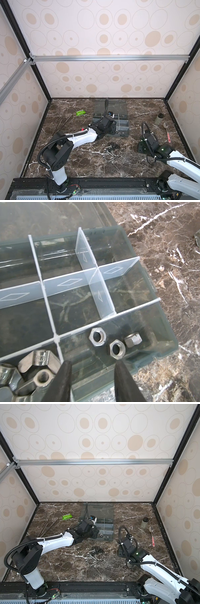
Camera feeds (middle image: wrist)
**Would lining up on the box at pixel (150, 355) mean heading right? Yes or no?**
Yes.

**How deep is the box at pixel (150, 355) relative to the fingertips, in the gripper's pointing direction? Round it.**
5 cm.

